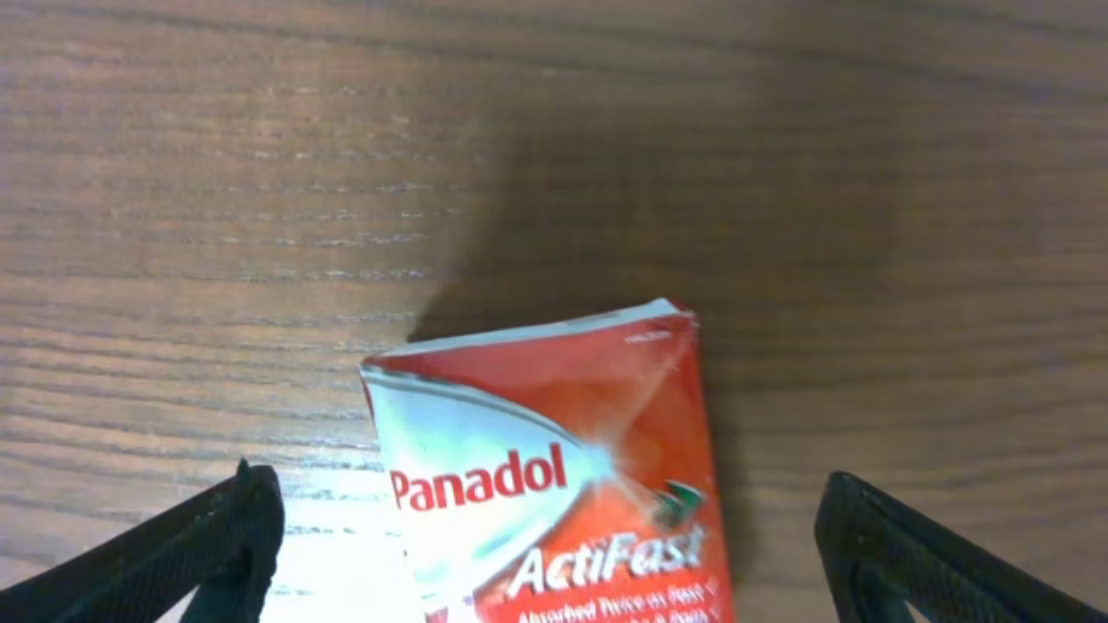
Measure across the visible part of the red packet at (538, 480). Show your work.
Actual size ≈ 6.4 cm
Edge pixels: (396, 499), (710, 459)
Apparent size = √((710 - 396)² + (499 - 459)²) = 317 px
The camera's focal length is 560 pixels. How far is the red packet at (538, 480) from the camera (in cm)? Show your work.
Depth = focal length × actual size / apparent size = 560 × 6.4 / 317 = 11.3 cm
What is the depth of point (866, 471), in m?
0.145
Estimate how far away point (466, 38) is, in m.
0.144
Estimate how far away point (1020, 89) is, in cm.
14.2
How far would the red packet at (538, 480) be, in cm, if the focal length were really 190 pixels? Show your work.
Depth = focal length × actual size / apparent size = 190 × 6.4 / 317 = 3.8 cm
